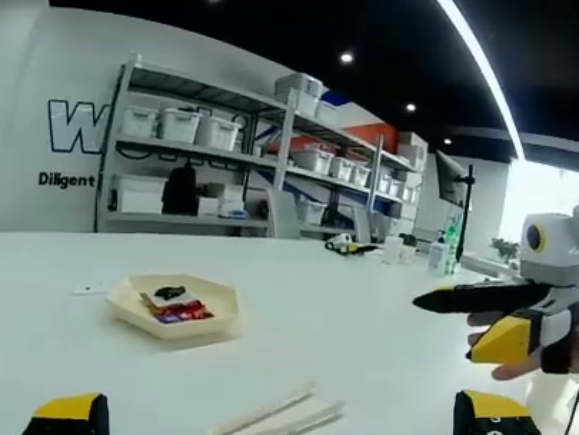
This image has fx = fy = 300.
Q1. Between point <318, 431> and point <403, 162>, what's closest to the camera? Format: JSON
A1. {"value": "point <318, 431>"}

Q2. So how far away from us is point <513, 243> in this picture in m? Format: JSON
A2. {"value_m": 3.04}

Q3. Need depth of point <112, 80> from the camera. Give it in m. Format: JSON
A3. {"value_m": 2.20}

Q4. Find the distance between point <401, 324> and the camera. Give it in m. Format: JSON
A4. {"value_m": 0.54}

